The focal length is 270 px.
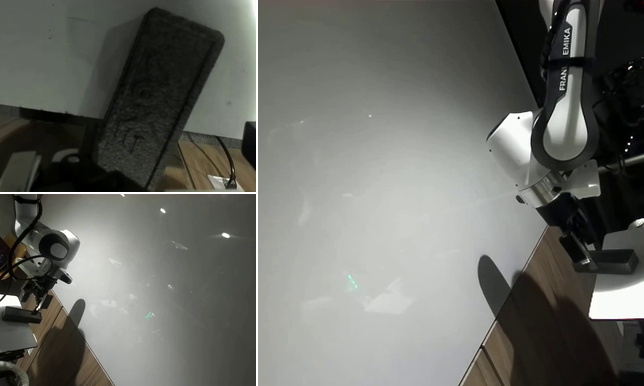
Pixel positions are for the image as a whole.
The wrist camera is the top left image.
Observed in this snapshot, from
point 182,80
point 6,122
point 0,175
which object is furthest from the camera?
point 6,122

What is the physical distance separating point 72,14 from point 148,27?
0.210 feet

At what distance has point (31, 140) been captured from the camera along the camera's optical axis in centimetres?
90.5

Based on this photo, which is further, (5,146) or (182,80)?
(5,146)

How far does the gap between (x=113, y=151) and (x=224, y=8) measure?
0.122 m

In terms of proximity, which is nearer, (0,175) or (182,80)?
(182,80)

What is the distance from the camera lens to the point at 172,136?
167 millimetres

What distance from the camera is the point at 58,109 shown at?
204 millimetres

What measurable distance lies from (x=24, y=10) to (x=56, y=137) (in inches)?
32.12

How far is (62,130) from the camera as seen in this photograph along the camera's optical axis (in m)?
1.063

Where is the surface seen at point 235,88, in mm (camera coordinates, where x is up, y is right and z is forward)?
(6, 76, 190)

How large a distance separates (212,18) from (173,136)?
0.282 ft

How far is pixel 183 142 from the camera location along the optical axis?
107.8cm

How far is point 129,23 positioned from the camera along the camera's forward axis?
0.627 ft

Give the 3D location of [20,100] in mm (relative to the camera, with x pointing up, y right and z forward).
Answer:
(-4, -83, 206)

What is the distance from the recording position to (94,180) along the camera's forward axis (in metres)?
0.091

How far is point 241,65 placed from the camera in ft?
0.617

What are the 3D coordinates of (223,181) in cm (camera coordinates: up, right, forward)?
(-23.8, 26.7, 74.3)

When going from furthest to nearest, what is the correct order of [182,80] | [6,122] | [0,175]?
[6,122], [0,175], [182,80]

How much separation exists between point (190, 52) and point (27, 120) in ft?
3.637

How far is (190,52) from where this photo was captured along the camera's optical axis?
0.162 metres

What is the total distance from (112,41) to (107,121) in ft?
0.198

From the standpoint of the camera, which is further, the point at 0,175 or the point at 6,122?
the point at 6,122
